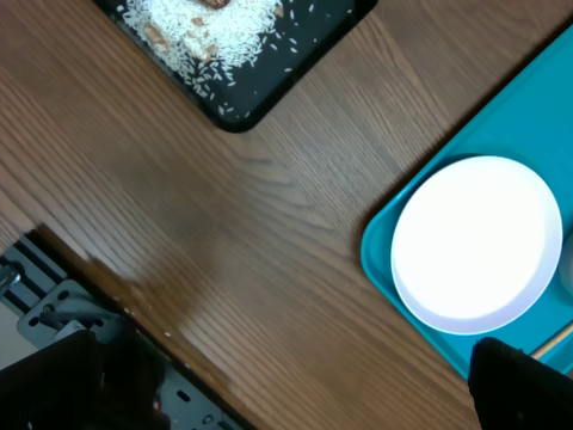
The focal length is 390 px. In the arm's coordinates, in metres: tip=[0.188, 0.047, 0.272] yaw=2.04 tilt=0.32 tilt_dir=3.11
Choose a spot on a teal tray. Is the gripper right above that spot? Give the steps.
Teal tray: at (571, 121)
Going straight down, the gripper lands at: (240, 199)
Error right in the picture: about 0.343 m
Error up in the picture: about 0.082 m
Picture right, in the arm's axes = (cos(yaw), sin(yaw)) = (cos(2.04), sin(2.04)) = (-0.452, 0.892)
Picture up, in the arm's axes = (-sin(yaw), cos(yaw)) = (-0.892, -0.452)
Move = error right * picture right + error up * picture up = 0.343 * (-0.452, 0.892) + 0.082 * (-0.892, -0.452) = (-0.228, 0.269) m
Goal = tip + move = (0.188, 0.047) + (-0.228, 0.269) = (-0.040, 0.316) m
Length of the move = sqrt((-0.228)^2 + 0.269^2) = 0.353 m
Lined up (within 0.02 m)? 0.353 >= 0.02, so no
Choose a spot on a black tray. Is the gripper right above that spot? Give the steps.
Black tray: at (266, 79)
Going straight down, the gripper lands at: (240, 199)
Error right in the picture: about 0.024 m
Error up in the picture: about 0.110 m
Picture right, in the arm's axes = (cos(yaw), sin(yaw)) = (cos(2.04), sin(2.04)) = (-0.452, 0.892)
Picture up, in the arm's axes = (-sin(yaw), cos(yaw)) = (-0.892, -0.452)
Move = error right * picture right + error up * picture up = 0.024 * (-0.452, 0.892) + 0.110 * (-0.892, -0.452) = (-0.109, -0.028) m
Goal = tip + move = (0.188, 0.047) + (-0.109, -0.028) = (0.079, 0.019) m
Length of the move = sqrt((-0.109)^2 + (-0.028)^2) = 0.113 m
Lined up (within 0.02 m)? 0.113 >= 0.02, so no
